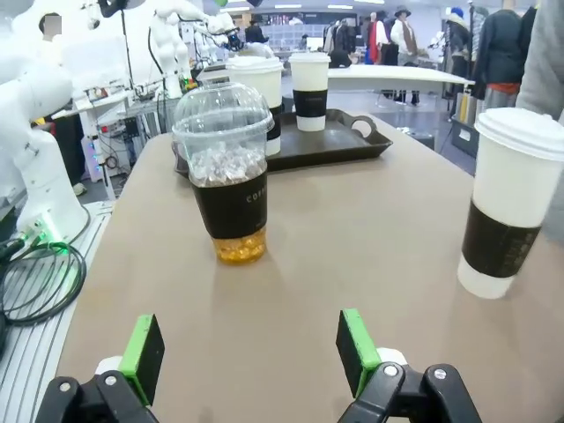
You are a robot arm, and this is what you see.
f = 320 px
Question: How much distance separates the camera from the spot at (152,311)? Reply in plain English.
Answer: Maybe 11.0 inches.

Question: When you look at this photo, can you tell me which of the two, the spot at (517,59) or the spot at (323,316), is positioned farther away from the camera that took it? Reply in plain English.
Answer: The spot at (517,59), it's more distant.

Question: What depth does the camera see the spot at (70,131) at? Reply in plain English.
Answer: That's 101.4 inches.

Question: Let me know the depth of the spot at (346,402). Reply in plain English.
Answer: The camera is 7.7 inches from the spot at (346,402).

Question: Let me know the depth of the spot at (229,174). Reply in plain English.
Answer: Depth: 10.7 inches.

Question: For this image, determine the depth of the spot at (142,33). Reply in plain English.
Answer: It's about 79.8 inches away.

